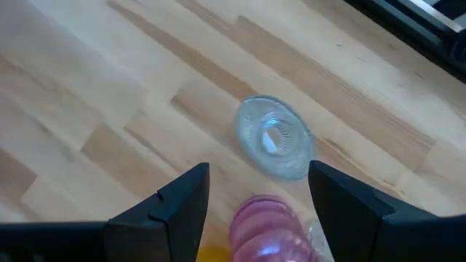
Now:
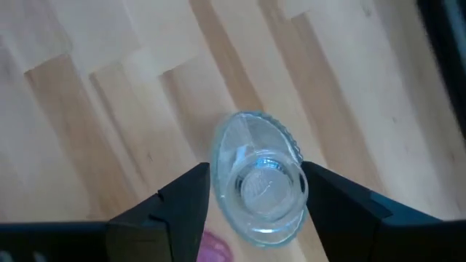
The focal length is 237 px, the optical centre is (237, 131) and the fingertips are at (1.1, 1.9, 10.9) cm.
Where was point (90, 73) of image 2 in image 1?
[123, 126]
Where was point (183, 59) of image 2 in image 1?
[179, 84]
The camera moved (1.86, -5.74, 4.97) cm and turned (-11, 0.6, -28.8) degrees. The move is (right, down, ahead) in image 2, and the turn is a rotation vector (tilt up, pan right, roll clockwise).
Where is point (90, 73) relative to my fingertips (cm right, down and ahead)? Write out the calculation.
Match in image 1: (123, 126)
Lens distortion: small
Without the rotation = (123, 126) rotated by (11, -0.6, 28.8) degrees = (144, 23)
Parallax in x = 144 − 90 = 54 px
Pixels from centre = 144 − 237 = -93 px
Depth = (focal length × move right − pixels from centre × move ahead) ÷ parallax = (237 × 1.86 − (-93) × 4.97) ÷ 54 = (440.82 − (-462.21)) ÷ 54 = 903.03 ÷ 54 = 16.7 cm
Right of the camera ≈ -10.5 cm
Down from the camera ≈ -4.2 cm
Offset = (right, down, depth) − fingertips = (-10.5, -4.2, 16.7) − (1.1, 1.9, 10.9) = (-11.6, -6.1, 5.8) cm
Is that point where the fingertips would close? no
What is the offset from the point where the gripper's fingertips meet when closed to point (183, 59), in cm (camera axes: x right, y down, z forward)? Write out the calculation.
Match in image 1: (179, 84)
Lens distortion: small
Without the rotation = (179, 84) rotated by (11, -0.6, 28.8) degrees = (216, 11)
Parallax in y = 11 − 59 = -48 px
Pixels from centre = 11 − 131 = -120 px
Depth = (focal length × move down − pixels from centre × move ahead) ÷ parallax = (237 × (-5.74) − (-120) × 4.97) ÷ (-48) = (-1360.38 − (-596.4)) ÷ (-48) = -763.98 ÷ (-48) = 15.9 cm
Right of the camera = (x − centre x) × depth ÷ focal length = (183 − 237) × 15.9 ÷ 237 = -3.6 cm
Down from the camera = (y − centre y) × depth ÷ focal length = (59 − 131) × 15.9 ÷ 237 = -4.8 cm
Offset = (right, down, depth) − fingertips = (-3.6, -4.8, 15.9) − (1.1, 1.9, 10.9) = (-4.7, -6.7, 5.0) cm
Is that point where the fingertips would close? no
